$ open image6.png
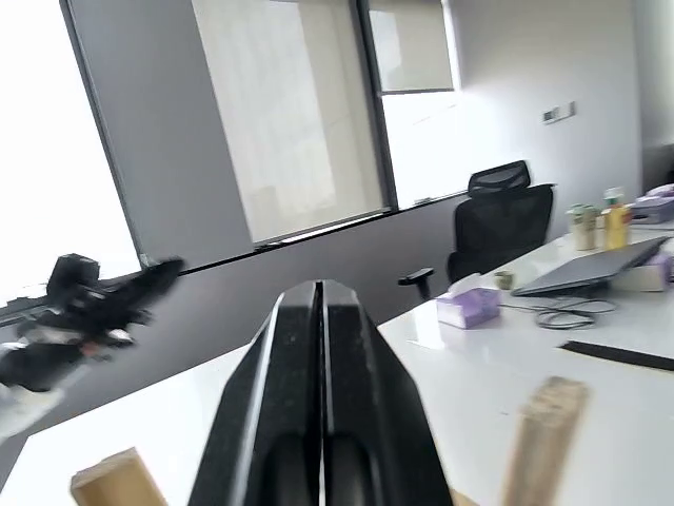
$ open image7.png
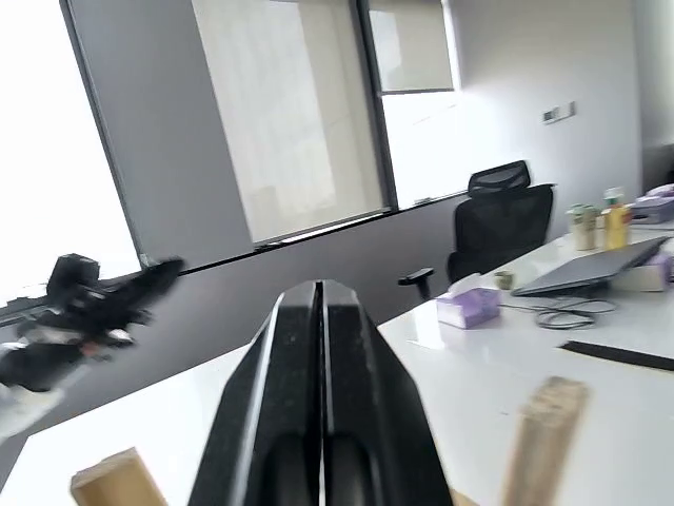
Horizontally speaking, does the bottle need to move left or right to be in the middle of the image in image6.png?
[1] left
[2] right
[1] left
